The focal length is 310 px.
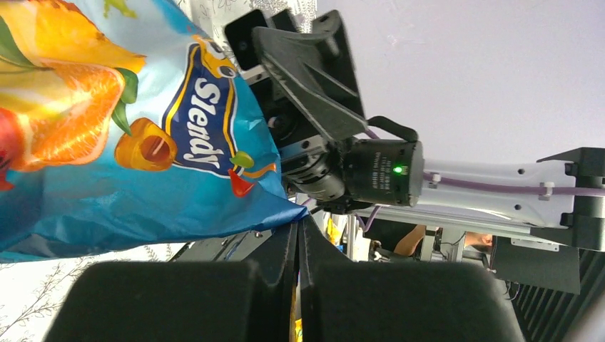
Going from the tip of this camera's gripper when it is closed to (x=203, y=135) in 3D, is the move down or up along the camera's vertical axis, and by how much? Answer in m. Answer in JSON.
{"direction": "up", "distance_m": 0.037}

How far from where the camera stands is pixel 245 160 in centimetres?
14.4

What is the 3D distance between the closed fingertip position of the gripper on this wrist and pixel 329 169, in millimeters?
111

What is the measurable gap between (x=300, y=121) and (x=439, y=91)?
55.8cm

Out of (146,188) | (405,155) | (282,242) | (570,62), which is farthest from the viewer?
(570,62)

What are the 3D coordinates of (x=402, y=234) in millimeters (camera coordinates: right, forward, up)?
(460, 1425, -277)

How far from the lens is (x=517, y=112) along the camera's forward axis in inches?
25.06

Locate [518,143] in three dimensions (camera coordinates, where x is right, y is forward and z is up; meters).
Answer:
(0.468, 0.663, 0.068)

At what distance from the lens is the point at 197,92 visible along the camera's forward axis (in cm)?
14.7

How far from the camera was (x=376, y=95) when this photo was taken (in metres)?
0.715

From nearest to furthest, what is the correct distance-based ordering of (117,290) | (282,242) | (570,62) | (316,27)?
(117,290) < (282,242) < (316,27) < (570,62)

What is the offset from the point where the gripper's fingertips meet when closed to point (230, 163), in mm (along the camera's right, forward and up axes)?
(-31, -9, 24)

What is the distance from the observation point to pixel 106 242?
114 millimetres

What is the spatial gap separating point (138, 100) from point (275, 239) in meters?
0.089

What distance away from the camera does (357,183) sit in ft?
0.849

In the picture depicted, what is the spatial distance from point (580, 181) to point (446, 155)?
461mm

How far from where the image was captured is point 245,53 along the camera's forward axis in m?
0.267

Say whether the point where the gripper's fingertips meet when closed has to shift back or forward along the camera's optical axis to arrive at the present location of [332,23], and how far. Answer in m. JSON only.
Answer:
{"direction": "forward", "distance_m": 0.054}

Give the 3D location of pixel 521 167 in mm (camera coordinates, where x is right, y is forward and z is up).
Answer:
(209, 292, 7)

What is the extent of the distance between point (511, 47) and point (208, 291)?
2.440 feet

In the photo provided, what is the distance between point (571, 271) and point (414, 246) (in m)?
0.574

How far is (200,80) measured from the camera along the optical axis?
14.9 cm

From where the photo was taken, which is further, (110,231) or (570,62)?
(570,62)

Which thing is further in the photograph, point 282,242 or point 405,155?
point 405,155

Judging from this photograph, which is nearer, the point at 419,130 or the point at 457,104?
the point at 457,104

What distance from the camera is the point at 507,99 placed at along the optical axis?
2.074ft

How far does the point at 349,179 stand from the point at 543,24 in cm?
57.6
